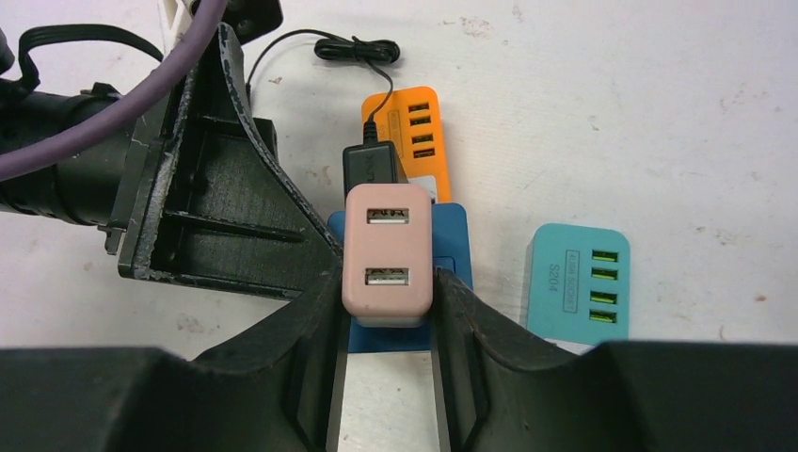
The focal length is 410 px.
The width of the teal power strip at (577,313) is 4.8cm.
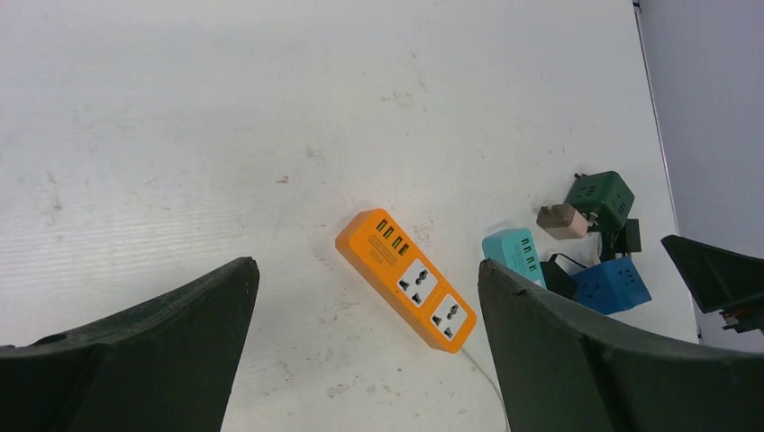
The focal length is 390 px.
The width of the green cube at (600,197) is 6.7cm.
